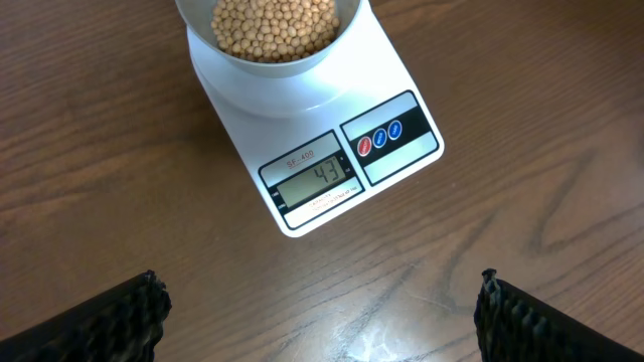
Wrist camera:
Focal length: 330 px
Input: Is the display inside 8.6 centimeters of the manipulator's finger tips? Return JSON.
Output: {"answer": false}
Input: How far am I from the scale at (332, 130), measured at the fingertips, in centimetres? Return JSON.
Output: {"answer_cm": 17.9}
